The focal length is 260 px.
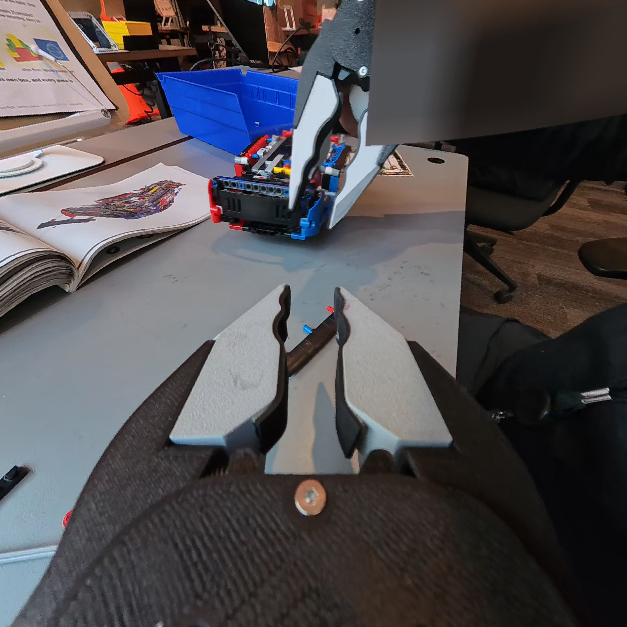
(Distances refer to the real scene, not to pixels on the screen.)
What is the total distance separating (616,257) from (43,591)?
1.872 feet

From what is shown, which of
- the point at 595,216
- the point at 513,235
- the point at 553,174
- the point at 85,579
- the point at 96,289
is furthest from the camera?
the point at 595,216

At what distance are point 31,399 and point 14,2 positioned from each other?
0.542 meters

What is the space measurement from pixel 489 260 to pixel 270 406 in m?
1.464

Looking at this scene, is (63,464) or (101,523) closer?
(101,523)

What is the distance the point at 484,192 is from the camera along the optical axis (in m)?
1.002

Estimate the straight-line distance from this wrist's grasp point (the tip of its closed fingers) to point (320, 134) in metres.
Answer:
0.153

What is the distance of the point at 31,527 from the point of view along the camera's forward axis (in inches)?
5.30

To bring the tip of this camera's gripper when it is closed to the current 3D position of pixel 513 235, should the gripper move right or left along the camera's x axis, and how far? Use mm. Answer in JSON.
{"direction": "right", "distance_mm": 1271}

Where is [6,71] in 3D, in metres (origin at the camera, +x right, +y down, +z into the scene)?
(-0.390, -0.308, 0.334)

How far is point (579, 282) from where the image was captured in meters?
1.376

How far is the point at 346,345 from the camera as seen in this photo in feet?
0.301

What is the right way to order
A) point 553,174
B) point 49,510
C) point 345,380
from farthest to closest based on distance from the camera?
point 553,174, point 49,510, point 345,380

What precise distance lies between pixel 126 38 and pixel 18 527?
229.9 centimetres

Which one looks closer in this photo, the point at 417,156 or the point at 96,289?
the point at 96,289

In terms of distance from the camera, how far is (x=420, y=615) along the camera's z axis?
0.038 metres

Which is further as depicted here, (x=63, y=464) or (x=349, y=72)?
(x=349, y=72)

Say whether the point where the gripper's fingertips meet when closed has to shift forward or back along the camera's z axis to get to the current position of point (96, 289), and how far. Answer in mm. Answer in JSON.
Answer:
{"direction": "forward", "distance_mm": 101}

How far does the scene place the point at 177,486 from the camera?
0.055 m

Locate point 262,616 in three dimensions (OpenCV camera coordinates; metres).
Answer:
(-0.007, 0.043, 0.037)

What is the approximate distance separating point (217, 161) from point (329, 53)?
37.1 cm

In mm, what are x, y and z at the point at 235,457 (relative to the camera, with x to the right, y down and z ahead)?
(-18, 32, 59)

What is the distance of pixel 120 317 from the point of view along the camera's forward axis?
231 mm

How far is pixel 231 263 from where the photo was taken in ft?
0.949

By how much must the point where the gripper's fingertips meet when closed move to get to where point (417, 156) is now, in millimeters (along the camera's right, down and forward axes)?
(222, -318, 408)

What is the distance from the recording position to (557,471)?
0.567ft

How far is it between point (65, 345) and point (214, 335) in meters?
0.114
